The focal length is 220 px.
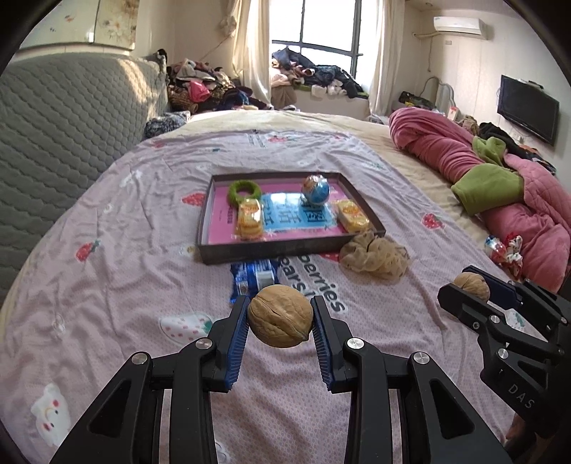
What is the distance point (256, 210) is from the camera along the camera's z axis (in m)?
0.36

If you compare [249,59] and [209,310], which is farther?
[249,59]

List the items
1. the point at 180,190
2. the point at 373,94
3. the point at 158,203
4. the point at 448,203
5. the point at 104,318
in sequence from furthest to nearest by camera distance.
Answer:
1. the point at 373,94
2. the point at 448,203
3. the point at 180,190
4. the point at 158,203
5. the point at 104,318

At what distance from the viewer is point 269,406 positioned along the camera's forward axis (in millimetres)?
162

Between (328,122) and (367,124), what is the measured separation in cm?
39.7

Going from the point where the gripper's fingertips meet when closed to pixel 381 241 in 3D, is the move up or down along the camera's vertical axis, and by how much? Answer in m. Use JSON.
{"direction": "up", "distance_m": 0.039}

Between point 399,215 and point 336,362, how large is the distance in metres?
0.43

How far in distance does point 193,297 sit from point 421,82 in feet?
12.47

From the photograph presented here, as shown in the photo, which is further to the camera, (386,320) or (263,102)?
(263,102)

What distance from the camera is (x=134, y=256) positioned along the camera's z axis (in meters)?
0.29

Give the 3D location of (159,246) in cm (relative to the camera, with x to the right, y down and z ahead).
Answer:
(-19.8, 0.4, 31.8)

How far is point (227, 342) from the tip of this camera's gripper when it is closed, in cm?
5.6

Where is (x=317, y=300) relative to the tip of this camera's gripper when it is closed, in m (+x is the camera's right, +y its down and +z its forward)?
(0.019, -0.005, -0.018)

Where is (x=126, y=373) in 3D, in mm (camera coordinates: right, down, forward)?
(-54, 45, 52)

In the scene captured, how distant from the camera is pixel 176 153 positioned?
2.023 feet

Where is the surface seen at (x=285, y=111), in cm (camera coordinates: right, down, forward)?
(2.4, -97.0, 140.0)

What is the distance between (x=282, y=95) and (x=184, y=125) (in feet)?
5.46

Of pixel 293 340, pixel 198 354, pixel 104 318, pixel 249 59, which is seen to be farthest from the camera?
pixel 249 59

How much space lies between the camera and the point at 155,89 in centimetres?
98.4

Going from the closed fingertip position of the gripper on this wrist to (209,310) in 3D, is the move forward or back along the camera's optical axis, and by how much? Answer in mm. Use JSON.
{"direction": "forward", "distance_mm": 115}

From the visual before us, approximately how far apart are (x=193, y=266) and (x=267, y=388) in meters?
0.20

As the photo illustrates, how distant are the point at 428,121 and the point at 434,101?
2.94 m

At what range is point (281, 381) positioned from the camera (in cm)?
18.5

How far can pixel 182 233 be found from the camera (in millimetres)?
351

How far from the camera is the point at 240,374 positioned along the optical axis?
0.19 metres

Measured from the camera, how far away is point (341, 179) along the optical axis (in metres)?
0.49
